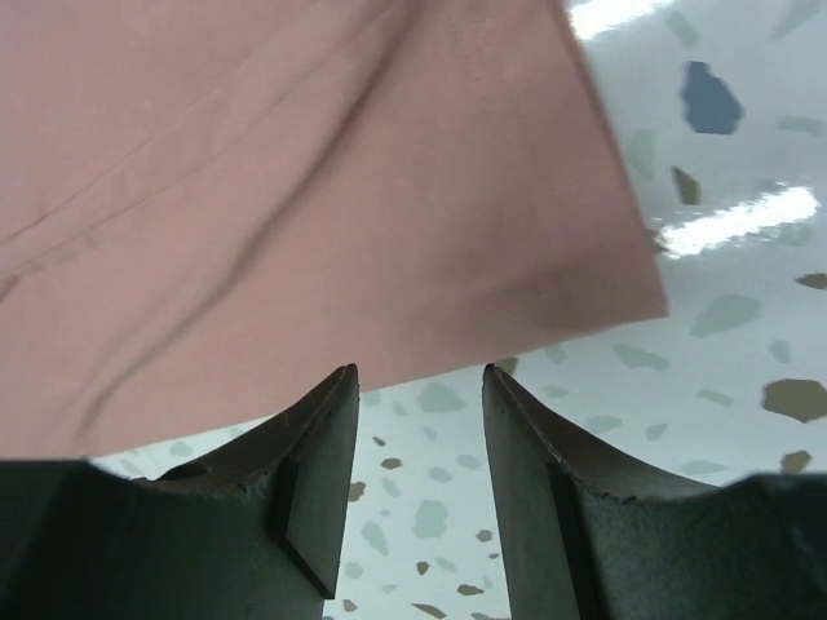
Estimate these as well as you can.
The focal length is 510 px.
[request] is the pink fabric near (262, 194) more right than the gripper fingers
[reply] No.
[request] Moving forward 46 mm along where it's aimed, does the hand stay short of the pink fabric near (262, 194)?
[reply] Yes.
